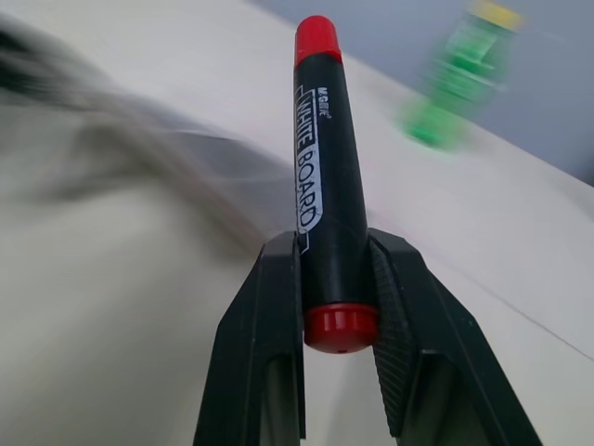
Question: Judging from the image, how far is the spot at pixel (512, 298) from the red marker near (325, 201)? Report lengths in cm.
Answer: 26.5 cm

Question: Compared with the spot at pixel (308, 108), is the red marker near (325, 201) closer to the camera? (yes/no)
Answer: yes

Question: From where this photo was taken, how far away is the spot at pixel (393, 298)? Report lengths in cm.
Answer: 6.8 cm

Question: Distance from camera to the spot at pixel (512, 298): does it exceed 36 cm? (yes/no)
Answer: no

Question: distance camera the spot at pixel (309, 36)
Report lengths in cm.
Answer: 13.5 cm

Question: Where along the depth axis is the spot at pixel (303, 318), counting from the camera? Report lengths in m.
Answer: 0.079 m

